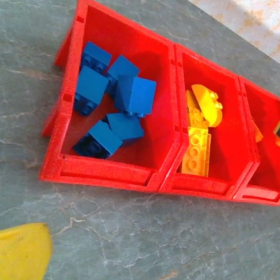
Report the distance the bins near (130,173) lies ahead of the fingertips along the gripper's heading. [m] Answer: 0.153 meters
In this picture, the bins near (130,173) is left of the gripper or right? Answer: Left
